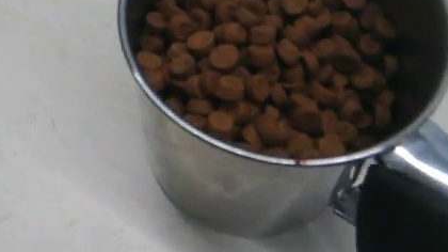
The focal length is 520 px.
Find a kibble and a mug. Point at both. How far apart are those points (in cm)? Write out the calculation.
Kibble: at (268, 47), depth ≈ 14.5 cm
Mug: at (244, 192), depth ≈ 14.4 cm
Gap in the image plane ≈ 4.0 cm
Depth gap = 14.5 − 14.4 = 0.1 cm
Distance = √(gap in the image plane² + depth gap²) = √(4.0² + 0.1²) = 4.0 cm
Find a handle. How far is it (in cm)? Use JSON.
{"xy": [431, 159], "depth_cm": 12.7}
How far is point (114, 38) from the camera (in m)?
0.232
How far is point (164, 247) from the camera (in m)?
0.185
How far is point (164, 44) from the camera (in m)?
0.159
